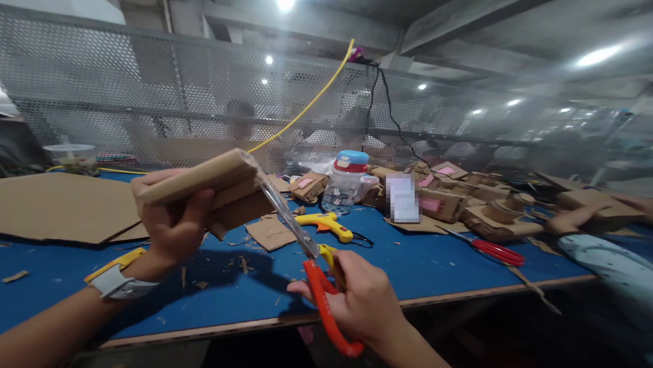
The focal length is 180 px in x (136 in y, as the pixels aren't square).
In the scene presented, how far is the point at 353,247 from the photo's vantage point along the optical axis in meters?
0.361

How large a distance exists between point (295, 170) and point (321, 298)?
2.171 ft

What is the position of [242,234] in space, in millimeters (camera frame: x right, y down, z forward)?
(-165, 132, 322)

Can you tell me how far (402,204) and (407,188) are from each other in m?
0.053

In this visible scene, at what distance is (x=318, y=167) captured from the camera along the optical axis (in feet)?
2.221

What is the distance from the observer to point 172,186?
122 millimetres

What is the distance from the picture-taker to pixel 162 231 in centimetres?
13.4

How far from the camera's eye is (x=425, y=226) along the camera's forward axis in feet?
1.605

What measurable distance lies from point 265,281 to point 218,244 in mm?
125

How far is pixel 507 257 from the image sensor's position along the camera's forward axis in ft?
1.348

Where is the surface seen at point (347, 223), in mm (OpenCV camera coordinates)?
(48, 129, 453)

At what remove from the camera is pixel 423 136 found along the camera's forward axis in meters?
0.848

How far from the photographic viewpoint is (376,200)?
0.549 metres

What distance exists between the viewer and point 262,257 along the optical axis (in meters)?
0.278

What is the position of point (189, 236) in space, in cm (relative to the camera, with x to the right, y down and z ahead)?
(-13.2, 6.8, 15.0)
